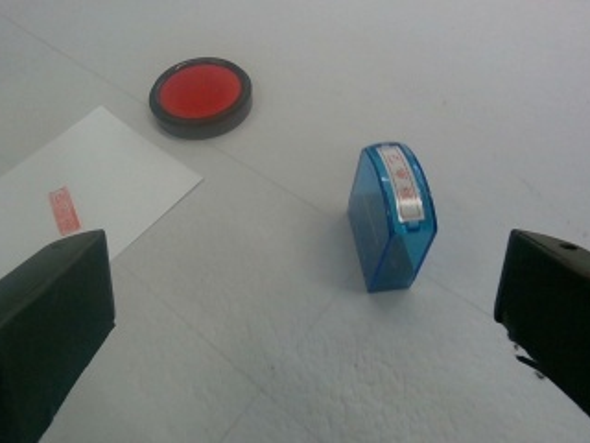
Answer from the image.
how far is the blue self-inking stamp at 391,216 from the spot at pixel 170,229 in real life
0.124 m.
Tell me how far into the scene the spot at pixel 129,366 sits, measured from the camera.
0.180 m.
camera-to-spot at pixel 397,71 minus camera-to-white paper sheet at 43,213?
0.062 m.
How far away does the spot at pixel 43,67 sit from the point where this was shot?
0.303 m.
